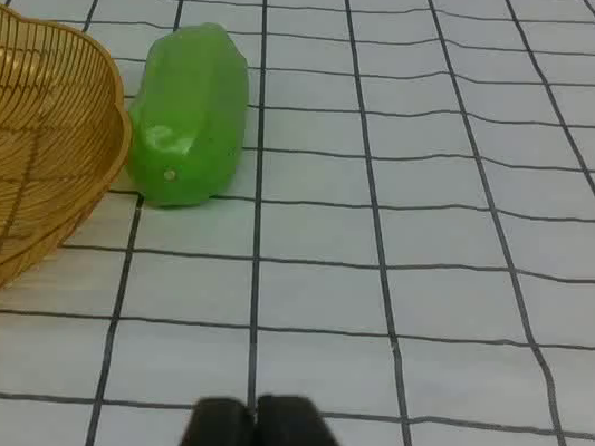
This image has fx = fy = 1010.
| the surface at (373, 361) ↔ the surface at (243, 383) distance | 4.5 centimeters |
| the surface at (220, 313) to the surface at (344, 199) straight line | 9.1 centimeters |
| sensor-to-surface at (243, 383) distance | 32.5 centimeters |
